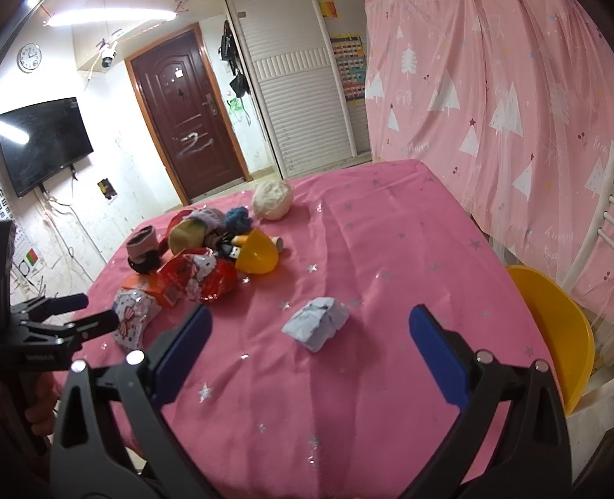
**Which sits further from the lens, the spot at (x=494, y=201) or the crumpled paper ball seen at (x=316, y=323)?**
the spot at (x=494, y=201)

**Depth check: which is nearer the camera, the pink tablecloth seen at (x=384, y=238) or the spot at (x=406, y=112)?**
the pink tablecloth seen at (x=384, y=238)

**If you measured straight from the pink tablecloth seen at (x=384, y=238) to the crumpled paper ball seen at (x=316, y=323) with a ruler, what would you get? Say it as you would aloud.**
twelve centimetres

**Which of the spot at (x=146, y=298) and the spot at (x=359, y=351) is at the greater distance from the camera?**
the spot at (x=146, y=298)

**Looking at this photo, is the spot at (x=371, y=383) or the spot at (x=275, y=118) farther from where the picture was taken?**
the spot at (x=275, y=118)

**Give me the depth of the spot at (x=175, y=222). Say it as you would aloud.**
thirty centimetres

